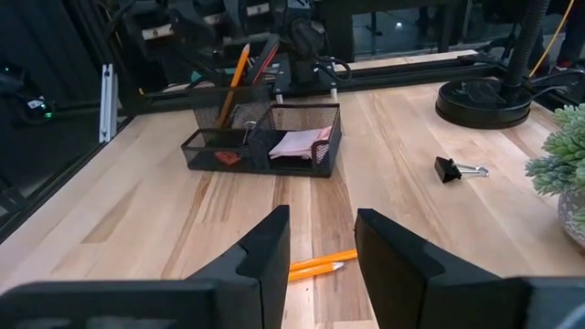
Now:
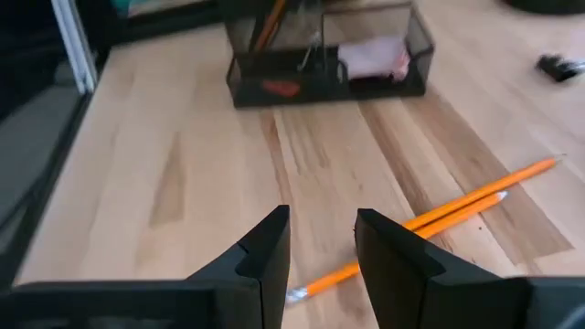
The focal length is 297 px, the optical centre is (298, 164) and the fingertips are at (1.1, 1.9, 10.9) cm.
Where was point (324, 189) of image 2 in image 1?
[212, 237]
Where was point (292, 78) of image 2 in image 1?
[236, 150]
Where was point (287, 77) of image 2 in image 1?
[234, 149]
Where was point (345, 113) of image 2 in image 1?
[263, 184]
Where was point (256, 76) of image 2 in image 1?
[215, 146]
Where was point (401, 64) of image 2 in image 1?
[318, 150]
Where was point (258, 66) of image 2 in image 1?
[217, 139]
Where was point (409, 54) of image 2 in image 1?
[324, 143]
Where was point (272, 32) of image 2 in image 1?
[229, 117]
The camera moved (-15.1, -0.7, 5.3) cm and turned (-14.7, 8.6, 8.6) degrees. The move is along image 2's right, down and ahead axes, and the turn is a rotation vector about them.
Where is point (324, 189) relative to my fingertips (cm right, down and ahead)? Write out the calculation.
In image 1: (212, 237)
Lens distortion: small
Corrected for the turn = (212, 237) rotated by (14.7, -8.6, -8.6) degrees = (172, 177)
Shift in x = 172 - 324 = -152 px
Pixels from centre = 172 - 298 = -126 px
Depth = (focal length * move right - pixels from centre * move ahead) / shift = (297 * (-15.1) - (-126) * 5.3) / (-152) = (-4484.7 - (-667.8)) / (-152) = -3816.9 / (-152) = 25.1 cm
Right of the camera = (x - centre x) * depth / focal length = (324 - 298) * 25.1 / 297 = 2.2 cm
Down from the camera = (y - centre y) * depth / focal length = (189 - 164) * 25.1 / 297 = 2.1 cm
Offset = (right, down, depth) - fingertips = (2.2, 2.1, 25.1) - (1.1, 1.9, 10.9) = (1.1, 0.2, 14.2) cm
Between the fingers? no
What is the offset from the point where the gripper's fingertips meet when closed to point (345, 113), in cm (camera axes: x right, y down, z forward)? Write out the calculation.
In image 1: (263, 184)
Lens distortion: small
Corrected for the turn = (263, 184) rotated by (14.7, -8.6, -8.6) degrees = (213, 115)
Shift in x = 213 - 345 = -132 px
Pixels from centre = 213 - 298 = -85 px
Depth = (focal length * move right - pixels from centre * move ahead) / shift = (297 * (-15.1) - (-85) * 5.3) / (-132) = (-4484.7 - (-450.5)) / (-132) = -4034.2 / (-132) = 30.6 cm
Right of the camera = (x - centre x) * depth / focal length = (345 - 298) * 30.6 / 297 = 4.8 cm
Down from the camera = (y - centre y) * depth / focal length = (113 - 164) * 30.6 / 297 = -5.3 cm
Offset = (right, down, depth) - fingertips = (4.8, -5.3, 30.6) - (1.1, 1.9, 10.9) = (3.7, -7.2, 19.7) cm
Between the fingers? no
